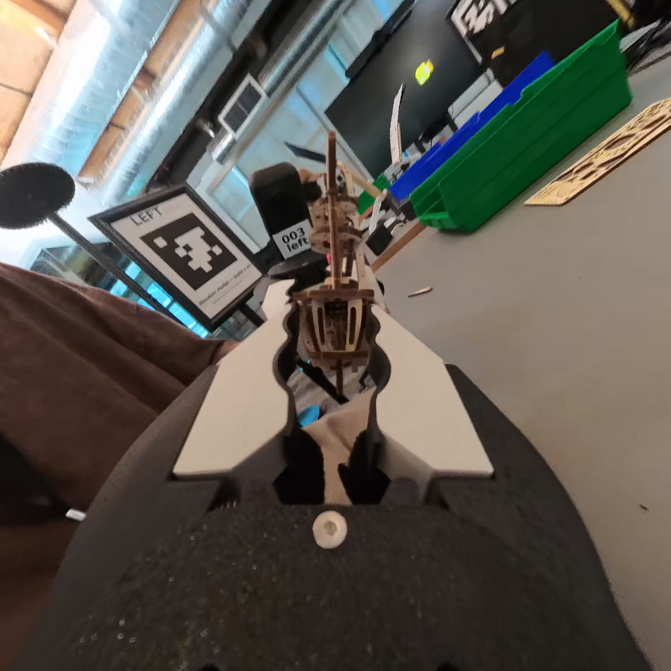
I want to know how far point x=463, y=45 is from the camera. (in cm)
298.4 centimeters.
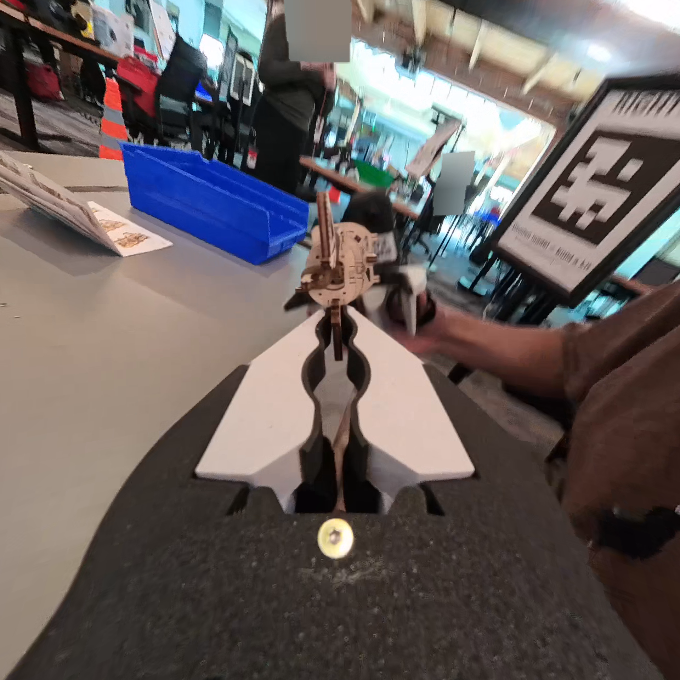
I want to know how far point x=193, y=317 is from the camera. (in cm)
35.7 centimeters.
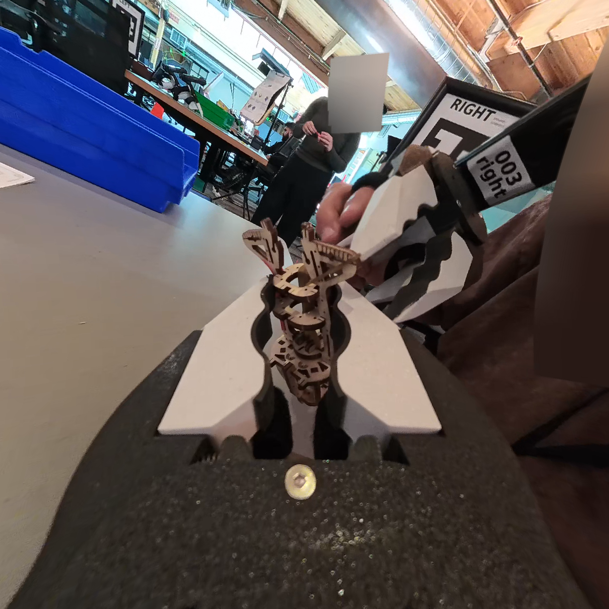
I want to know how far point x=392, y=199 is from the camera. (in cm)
12.9 centimeters.
